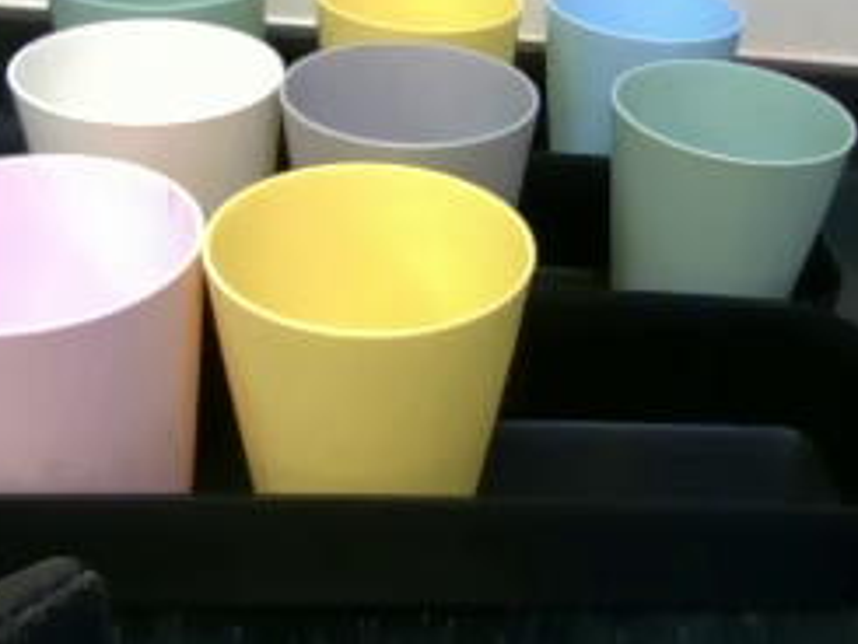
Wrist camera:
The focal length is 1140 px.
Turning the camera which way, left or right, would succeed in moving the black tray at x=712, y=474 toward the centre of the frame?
right

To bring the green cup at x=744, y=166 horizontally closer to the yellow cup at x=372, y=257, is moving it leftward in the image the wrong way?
no

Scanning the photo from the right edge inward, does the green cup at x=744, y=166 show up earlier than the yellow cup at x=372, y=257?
yes

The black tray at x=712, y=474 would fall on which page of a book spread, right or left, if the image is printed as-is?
right

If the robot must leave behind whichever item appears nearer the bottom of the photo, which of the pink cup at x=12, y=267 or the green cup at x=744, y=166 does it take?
the green cup

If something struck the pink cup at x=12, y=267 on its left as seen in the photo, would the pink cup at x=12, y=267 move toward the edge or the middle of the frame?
the middle

